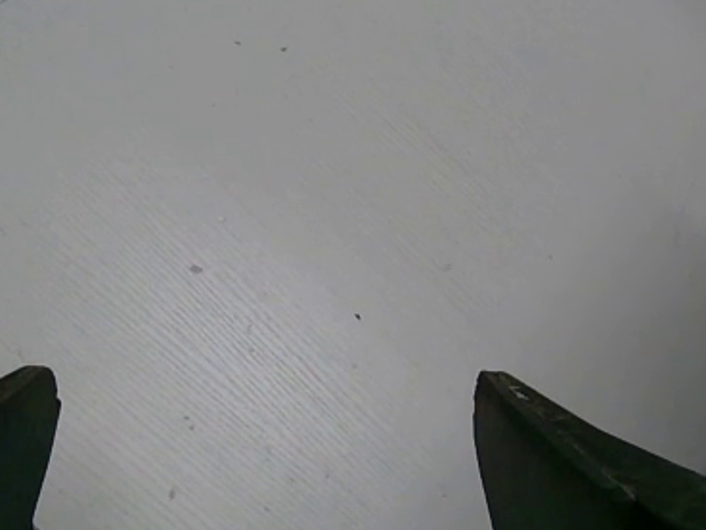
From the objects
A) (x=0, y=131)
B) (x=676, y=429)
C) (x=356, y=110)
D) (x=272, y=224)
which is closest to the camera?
(x=0, y=131)

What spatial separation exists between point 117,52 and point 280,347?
0.547 ft

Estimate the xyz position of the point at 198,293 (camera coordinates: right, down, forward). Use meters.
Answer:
(-0.074, 0.014, 0.352)

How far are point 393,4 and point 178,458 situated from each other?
0.29 metres

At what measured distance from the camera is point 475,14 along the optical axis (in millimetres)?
490

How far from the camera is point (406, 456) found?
378mm

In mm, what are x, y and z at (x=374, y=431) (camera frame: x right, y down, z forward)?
(10, 83, 374)

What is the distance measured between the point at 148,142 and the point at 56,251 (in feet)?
0.24

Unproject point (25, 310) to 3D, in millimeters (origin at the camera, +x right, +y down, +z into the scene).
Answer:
(-142, 20, 314)

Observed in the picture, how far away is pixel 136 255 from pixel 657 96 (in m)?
0.39

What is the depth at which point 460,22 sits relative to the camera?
0.48 m

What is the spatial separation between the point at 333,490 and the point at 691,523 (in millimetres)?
294

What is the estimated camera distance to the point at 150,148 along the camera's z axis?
0.36 metres

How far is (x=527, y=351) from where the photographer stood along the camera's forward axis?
432 mm

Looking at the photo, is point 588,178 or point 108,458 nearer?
point 108,458

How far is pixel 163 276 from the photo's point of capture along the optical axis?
0.35 m

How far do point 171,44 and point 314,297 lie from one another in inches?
5.86

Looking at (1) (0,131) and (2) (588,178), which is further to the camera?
(2) (588,178)

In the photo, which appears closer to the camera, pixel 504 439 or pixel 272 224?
pixel 504 439

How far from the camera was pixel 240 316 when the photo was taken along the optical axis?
35.9 cm

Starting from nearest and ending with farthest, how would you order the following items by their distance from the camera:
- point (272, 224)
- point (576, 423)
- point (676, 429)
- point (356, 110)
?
point (576, 423) < point (272, 224) < point (356, 110) < point (676, 429)

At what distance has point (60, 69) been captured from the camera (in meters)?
0.35

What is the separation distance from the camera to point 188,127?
37.5 cm
